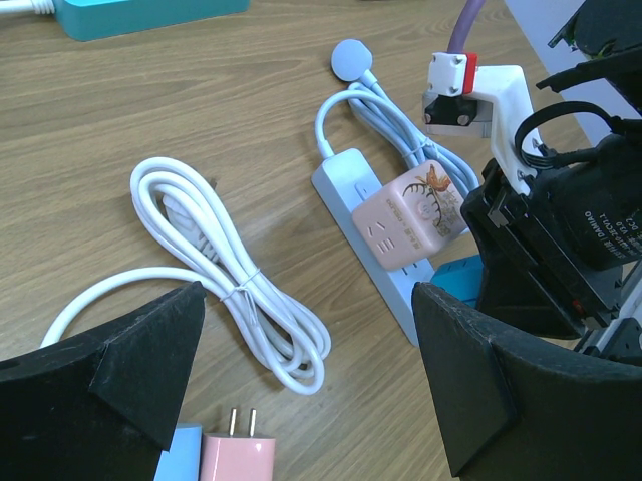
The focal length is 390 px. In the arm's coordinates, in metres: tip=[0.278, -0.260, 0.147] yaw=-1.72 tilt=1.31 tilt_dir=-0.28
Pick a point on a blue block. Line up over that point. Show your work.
Blue block: pixel (85, 20)
Going straight down, the gripper lands at: (225, 340)
Gap right in the picture ~ -0.122 m
Gap up in the picture ~ 0.204 m
Picture right, in the arm's axes = (cos(yaw), sin(yaw)) = (cos(-1.72), sin(-1.72)) = (-0.149, -0.989)
Picture up, in the arm's axes = (-sin(yaw), cos(yaw)) = (0.989, -0.149)
Move = gap right * picture right + gap up * picture up = -0.122 * (-0.149, -0.989) + 0.204 * (0.989, -0.149) = (0.220, 0.090) m
Goal = tip + move = (0.278, -0.260) + (0.220, 0.090) = (0.498, -0.170) m
Length of the move = sqrt(0.220**2 + 0.090**2) = 0.238 m
Lined up before the move (within 0.02 m)? 0.238 >= 0.02, so no
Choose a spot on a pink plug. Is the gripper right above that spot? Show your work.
Pink plug: pixel (411, 217)
Going straight down, the gripper lands at: (225, 340)
Gap right in the picture ~ 0.095 m
Gap up in the picture ~ 0.073 m
Picture right, in the arm's axes = (cos(yaw), sin(yaw)) = (cos(-1.72), sin(-1.72)) = (-0.149, -0.989)
Picture up, in the arm's axes = (-sin(yaw), cos(yaw)) = (0.989, -0.149)
Move = gap right * picture right + gap up * picture up = 0.095 * (-0.149, -0.989) + 0.073 * (0.989, -0.149) = (0.058, -0.105) m
Goal = tip + move = (0.278, -0.260) + (0.058, -0.105) = (0.336, -0.365) m
Length of the move = sqrt(0.058**2 + (-0.105)**2) = 0.120 m
Lined up (within 0.02 m)? 0.120 >= 0.02, so no
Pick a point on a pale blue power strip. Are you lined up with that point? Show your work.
Pale blue power strip: pixel (344, 180)
Going straight down, the gripper lands at: (225, 340)
Gap right in the picture ~ 0.076 m
Gap up in the picture ~ 0.126 m
Picture right, in the arm's axes = (cos(yaw), sin(yaw)) = (cos(-1.72), sin(-1.72)) = (-0.149, -0.989)
Picture up, in the arm's axes = (-sin(yaw), cos(yaw)) = (0.989, -0.149)
Move = gap right * picture right + gap up * picture up = 0.076 * (-0.149, -0.989) + 0.126 * (0.989, -0.149) = (0.113, -0.094) m
Goal = tip + move = (0.278, -0.260) + (0.113, -0.094) = (0.391, -0.354) m
Length of the move = sqrt(0.113**2 + (-0.094)**2) = 0.147 m
Lined up (within 0.02 m)? 0.147 >= 0.02, so no
